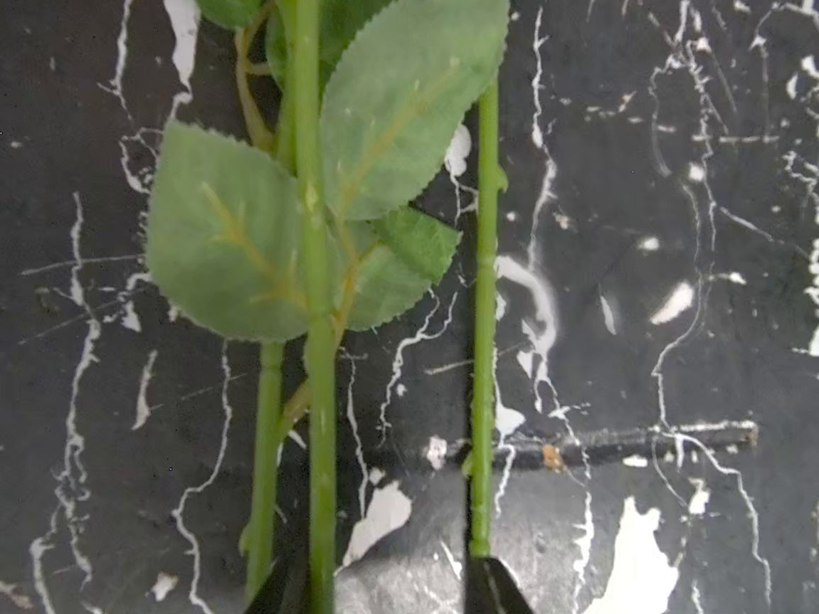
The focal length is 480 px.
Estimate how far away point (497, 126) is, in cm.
12.5
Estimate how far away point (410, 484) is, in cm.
12.6
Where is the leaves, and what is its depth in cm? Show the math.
Pixel: (228, 244)
Opposite edges: (220, 335), (236, 140)
Size in the image = √((236 - 220)² + (335 - 140)²) = 196 px
Physical size ≈ 3.5 cm
Depth = focal length × physical size / size in the image = 480 × 3.5 / 196 = 8.6 cm
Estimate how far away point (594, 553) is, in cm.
13.3
